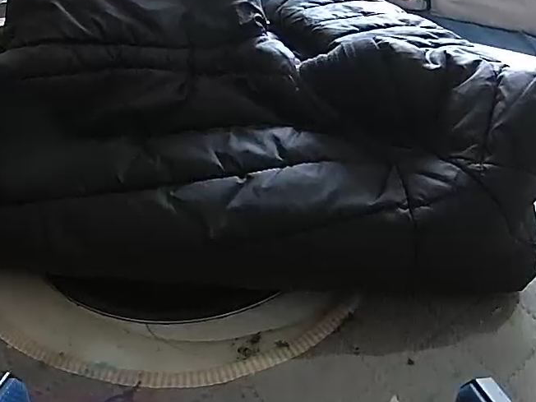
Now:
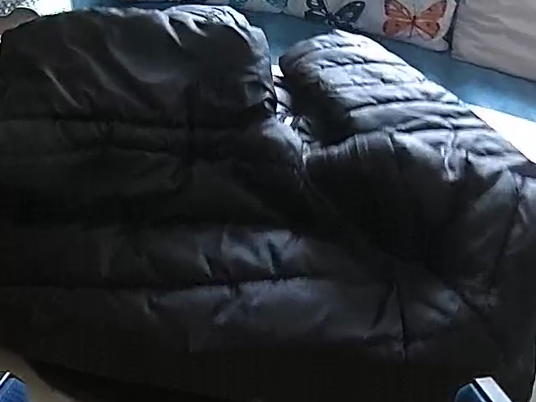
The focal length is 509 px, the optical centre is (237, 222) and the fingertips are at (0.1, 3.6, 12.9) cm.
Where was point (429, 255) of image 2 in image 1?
[422, 138]
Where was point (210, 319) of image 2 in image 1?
[226, 204]
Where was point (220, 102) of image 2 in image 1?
[216, 23]
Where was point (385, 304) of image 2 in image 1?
[387, 179]
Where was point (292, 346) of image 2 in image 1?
[305, 217]
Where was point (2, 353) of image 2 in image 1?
[24, 277]
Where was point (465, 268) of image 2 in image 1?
[457, 143]
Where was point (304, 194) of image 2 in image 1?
[300, 97]
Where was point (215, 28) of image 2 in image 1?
out of view
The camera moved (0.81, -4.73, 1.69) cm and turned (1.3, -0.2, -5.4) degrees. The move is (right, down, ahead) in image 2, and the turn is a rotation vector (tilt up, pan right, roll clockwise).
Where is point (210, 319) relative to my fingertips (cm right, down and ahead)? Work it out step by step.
In image 1: (226, 204)
Lens distortion: small
With the camera's turn undone = (226, 204) rotated by (-1.3, 0.2, 5.4) degrees = (229, 215)
Disparity in y = 215 - 319 = -104 px
Pixels from centre = 215 - 222 = -7 px
Depth = (focal length * move down - pixels from centre * move ahead) / disparity = (509 * (-4.73) - (-7) * 1.69) / (-104) = (-2407.57 - (-11.83)) / (-104) = -2395.74 / (-104) = 23.0 cm
Right of the camera = (x - centre x) * depth / focal length = (210 - 237) * 23.0 / 509 = -1.2 cm
Down from the camera = (y - centre y) * depth / focal length = (319 - 222) * 23.0 / 509 = 4.4 cm
From the fingertips = (right, down, depth) - fingertips = (-1.2, 4.4, 23.0) - (0.1, 3.6, 12.9) = (-1.3, 0.8, 10.1) cm
Would the fingertips close on that exact spot? no
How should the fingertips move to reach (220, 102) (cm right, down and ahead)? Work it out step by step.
In image 1: (216, 23)
Lens distortion: too large to triangulate
Depth ≈ 26.9 cm
Right of the camera ≈ -0.9 cm
Down from the camera ≈ -6.5 cm
From the fingertips = (right, down, depth) - fingertips = (-0.9, -6.5, 26.9) - (0.1, 3.6, 12.9) = (-1.0, -10.1, 14.0) cm
Would the fingertips close on that exact spot? no
